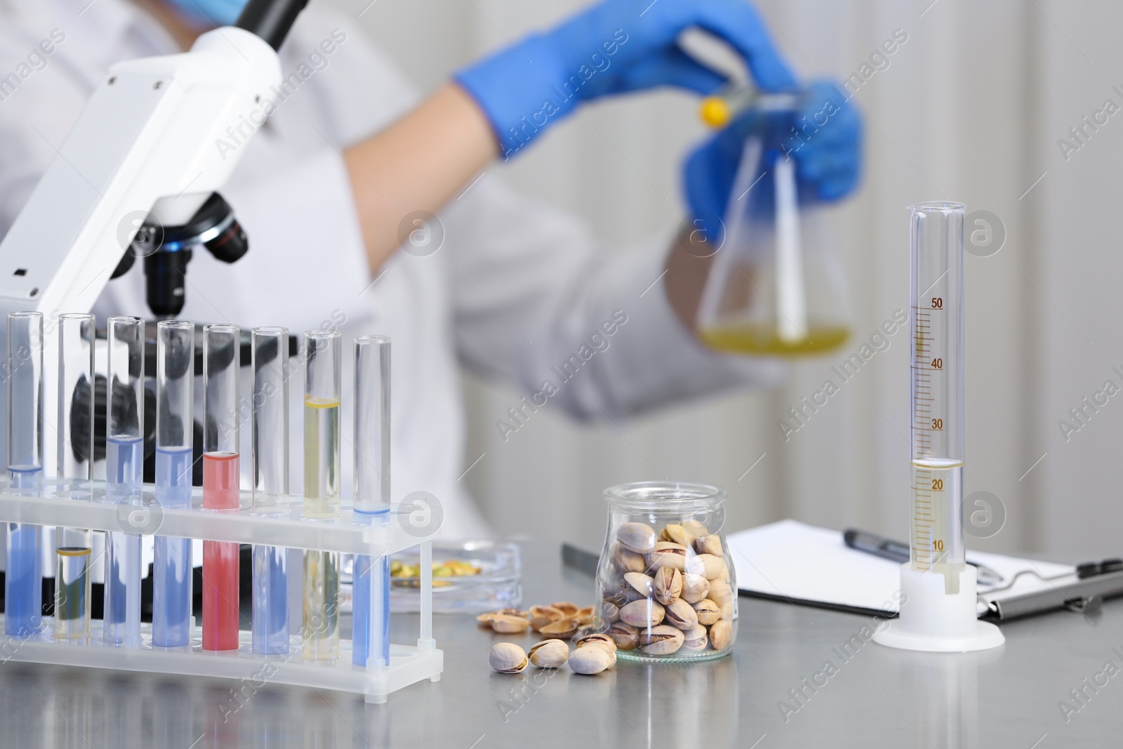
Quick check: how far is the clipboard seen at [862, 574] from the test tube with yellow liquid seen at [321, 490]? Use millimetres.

~339 millimetres

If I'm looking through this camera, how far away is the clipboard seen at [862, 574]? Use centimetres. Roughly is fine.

~99 centimetres

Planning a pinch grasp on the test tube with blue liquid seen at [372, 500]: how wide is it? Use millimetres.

~14 millimetres

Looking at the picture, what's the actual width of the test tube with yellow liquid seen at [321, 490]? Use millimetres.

~15 millimetres

